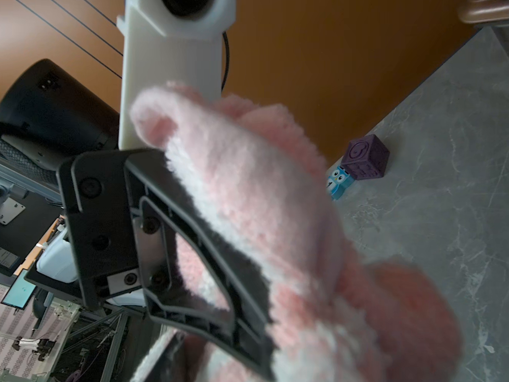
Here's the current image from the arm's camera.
Q1. Quick check: width of the purple cube seen at (364, 160)? Use mm. Number only.
A1. 74

